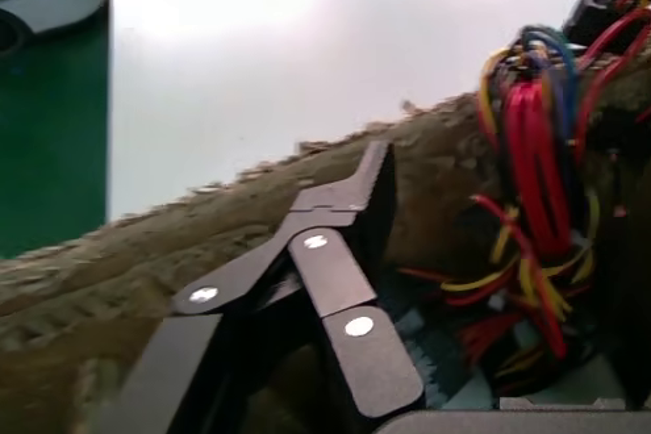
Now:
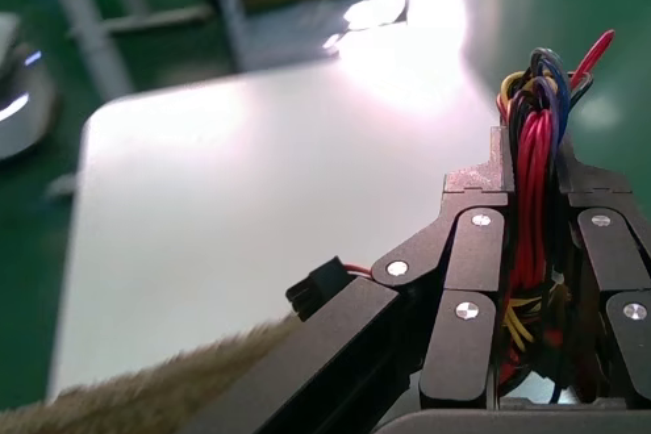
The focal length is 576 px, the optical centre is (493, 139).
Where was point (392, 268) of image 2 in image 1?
on the gripper
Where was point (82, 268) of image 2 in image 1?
[125, 117]
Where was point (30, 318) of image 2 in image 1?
hidden
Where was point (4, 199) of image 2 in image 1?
[84, 63]
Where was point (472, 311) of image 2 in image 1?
on the gripper
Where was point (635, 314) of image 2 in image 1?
on the gripper
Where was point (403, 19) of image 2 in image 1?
out of view
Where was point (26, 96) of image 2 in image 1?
out of view
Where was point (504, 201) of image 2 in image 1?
on the gripper
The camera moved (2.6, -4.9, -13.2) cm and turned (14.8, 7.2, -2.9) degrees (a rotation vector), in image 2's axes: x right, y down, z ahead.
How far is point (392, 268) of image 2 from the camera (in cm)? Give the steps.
In image 1: it moves with the camera, so can't triangulate
Depth ≈ 10.1 cm
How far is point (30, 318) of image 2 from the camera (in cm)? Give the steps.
In image 1: hidden, so can't triangulate
Depth ≈ 129.9 cm
